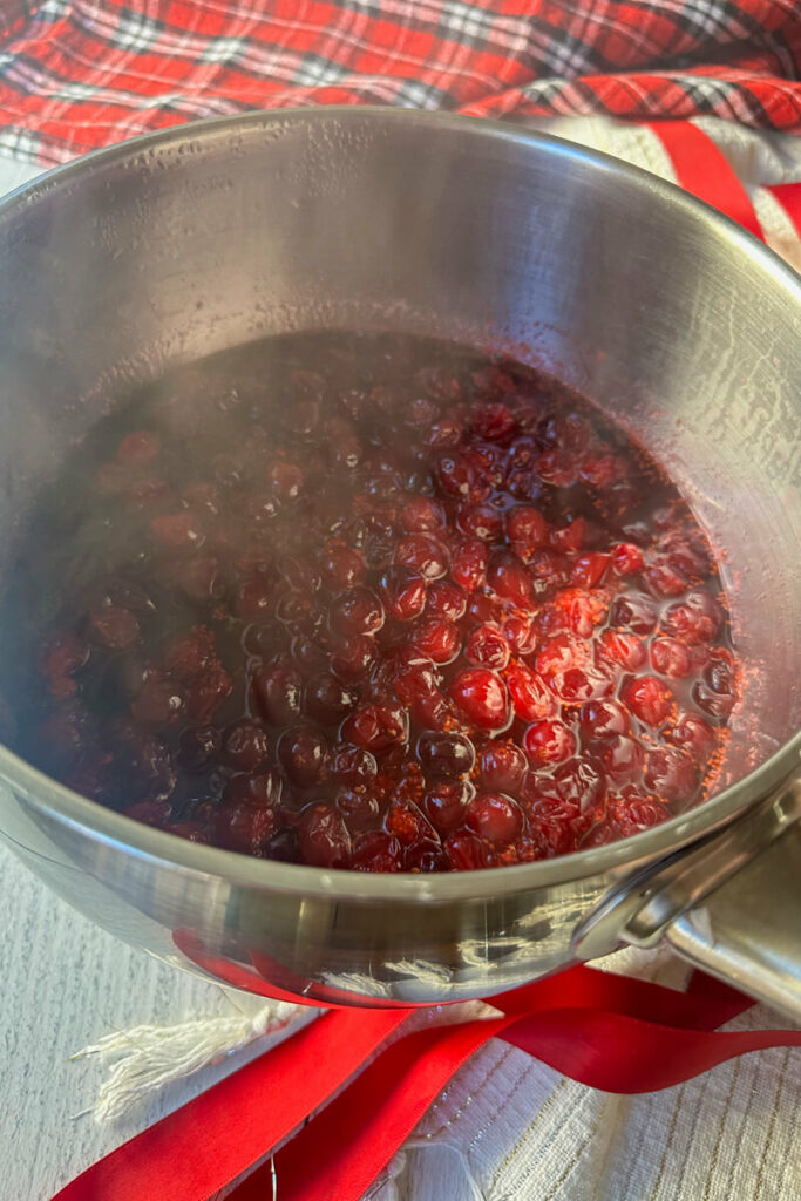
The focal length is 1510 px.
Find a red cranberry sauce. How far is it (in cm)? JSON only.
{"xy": [371, 616], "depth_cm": 37.2}
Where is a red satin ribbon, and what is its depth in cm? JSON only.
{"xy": [706, 171], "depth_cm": 47.7}
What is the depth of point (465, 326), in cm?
44.8
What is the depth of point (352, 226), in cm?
43.7
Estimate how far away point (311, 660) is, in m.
0.362
